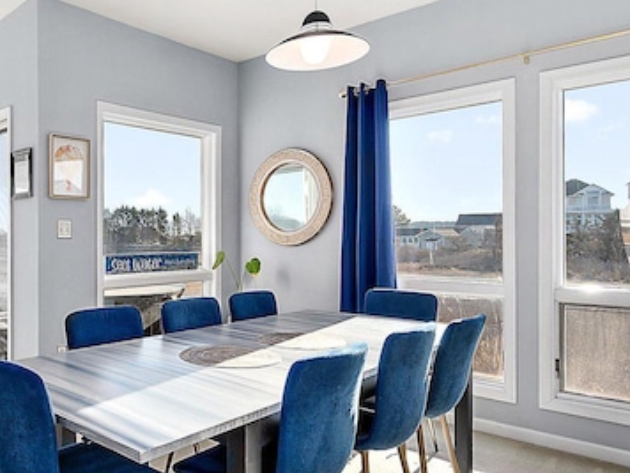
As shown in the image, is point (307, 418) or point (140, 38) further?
point (140, 38)

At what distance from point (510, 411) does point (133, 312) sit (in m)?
2.46

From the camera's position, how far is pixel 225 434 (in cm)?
149

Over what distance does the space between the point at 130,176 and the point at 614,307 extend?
11.1 ft

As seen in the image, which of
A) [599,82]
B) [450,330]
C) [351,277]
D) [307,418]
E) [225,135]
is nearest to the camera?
[307,418]

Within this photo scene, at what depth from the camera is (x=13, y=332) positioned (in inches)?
138

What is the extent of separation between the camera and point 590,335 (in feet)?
11.5

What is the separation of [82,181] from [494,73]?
109 inches

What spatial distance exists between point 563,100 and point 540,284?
43.1 inches

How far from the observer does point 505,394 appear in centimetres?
368

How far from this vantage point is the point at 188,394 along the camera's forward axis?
1.58m

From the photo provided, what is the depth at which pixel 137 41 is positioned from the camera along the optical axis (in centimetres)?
419

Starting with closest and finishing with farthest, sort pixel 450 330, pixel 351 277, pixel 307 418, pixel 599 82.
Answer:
pixel 307 418 < pixel 450 330 < pixel 599 82 < pixel 351 277

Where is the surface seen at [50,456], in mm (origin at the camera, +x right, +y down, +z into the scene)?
(-675, 561, 1297)

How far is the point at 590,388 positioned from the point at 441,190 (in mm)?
1533

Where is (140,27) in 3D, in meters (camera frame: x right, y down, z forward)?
(-1.33, -1.57, 4.18)

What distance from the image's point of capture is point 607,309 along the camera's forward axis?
3.44m

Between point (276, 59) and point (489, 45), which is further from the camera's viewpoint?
point (489, 45)

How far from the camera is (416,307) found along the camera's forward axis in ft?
11.3

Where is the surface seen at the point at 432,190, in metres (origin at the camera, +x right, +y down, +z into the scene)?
(0.79, -0.31, 4.15)

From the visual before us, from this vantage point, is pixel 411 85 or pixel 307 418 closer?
pixel 307 418

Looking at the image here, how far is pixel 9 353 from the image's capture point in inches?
140

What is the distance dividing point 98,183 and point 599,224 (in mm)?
3160
